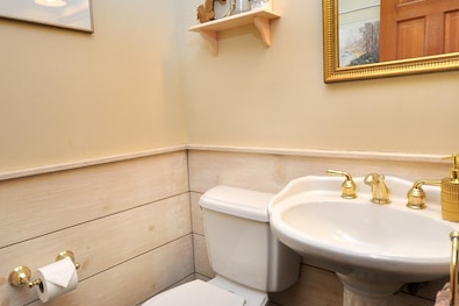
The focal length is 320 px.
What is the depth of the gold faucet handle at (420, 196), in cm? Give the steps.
Opposite edges: (431, 179), (411, 208)
Actual size: about 11.0 cm
Size in the image = sqrt((431 - 411)^2 + (208 - 179)^2) = 35 px
Depth = focal length * actual size / size in the image = 320 * 11.0 / 35 = 100.6 cm
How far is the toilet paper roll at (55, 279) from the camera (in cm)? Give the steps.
Opposite edges: (36, 289), (77, 270)
Actual size: about 15.7 cm
Size in the image = sqrt((77 - 36)^2 + (289 - 270)^2) = 45 px
Depth = focal length * actual size / size in the image = 320 * 15.7 / 45 = 111.6 cm
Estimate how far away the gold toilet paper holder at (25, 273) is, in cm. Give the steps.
Opposite edges: (8, 282), (75, 259)
Actual size: about 24.6 cm
Size in the image = sqrt((75 - 8)^2 + (282 - 259)^2) = 71 px
Depth = focal length * actual size / size in the image = 320 * 24.6 / 71 = 110.9 cm
